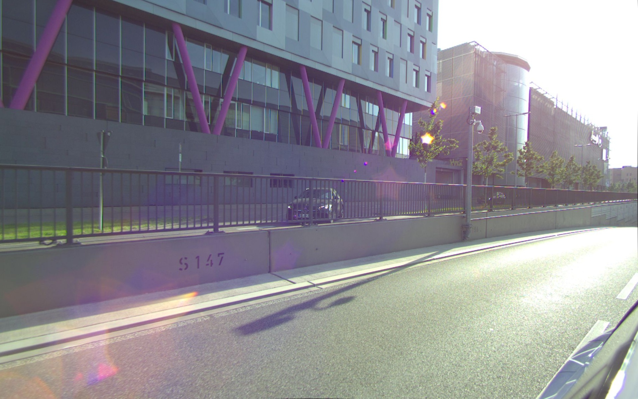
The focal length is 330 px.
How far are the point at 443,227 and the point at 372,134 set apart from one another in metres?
33.8

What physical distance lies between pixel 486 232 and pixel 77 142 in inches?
831

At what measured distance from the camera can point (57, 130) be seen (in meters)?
17.9

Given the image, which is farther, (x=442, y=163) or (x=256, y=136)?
(x=442, y=163)

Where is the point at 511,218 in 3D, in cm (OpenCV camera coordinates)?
(858, 95, 1438)

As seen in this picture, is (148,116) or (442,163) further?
(442,163)

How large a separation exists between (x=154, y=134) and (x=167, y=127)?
1.03 m

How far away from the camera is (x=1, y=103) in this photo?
16520 mm

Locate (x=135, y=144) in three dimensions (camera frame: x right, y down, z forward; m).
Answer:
(-11.04, -3.04, 20.36)

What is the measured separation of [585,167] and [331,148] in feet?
162

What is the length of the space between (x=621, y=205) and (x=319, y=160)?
33371 mm

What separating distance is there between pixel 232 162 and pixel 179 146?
5.75 m

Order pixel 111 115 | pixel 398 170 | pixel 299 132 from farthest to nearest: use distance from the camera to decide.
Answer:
1. pixel 398 170
2. pixel 299 132
3. pixel 111 115

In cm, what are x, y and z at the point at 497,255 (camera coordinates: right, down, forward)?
(484, 152, 871)

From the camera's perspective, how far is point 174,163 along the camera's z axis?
21906 millimetres

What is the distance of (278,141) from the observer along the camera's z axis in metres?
27.2

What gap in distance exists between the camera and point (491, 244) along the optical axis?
1068 cm

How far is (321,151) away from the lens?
99.6 ft

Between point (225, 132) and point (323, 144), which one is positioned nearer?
point (225, 132)

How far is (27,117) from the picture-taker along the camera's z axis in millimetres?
17037

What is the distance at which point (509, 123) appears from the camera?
2334 inches

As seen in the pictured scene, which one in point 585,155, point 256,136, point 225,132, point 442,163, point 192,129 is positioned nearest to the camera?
point 192,129

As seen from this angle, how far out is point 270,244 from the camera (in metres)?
6.26
